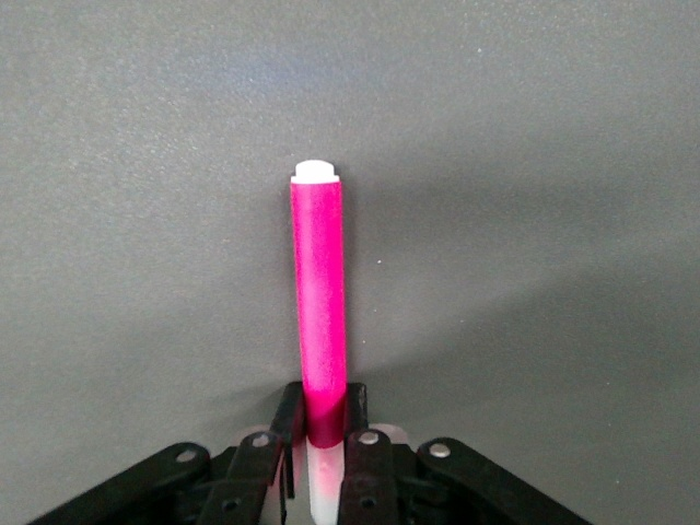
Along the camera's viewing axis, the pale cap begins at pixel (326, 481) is one hundred fifty-six millimetres out.
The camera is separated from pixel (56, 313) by one hundred forty-nine millimetres.
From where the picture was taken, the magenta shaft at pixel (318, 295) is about one hundred thirty-two millimetres away.
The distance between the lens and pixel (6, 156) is one hundred thirty-six millimetres.
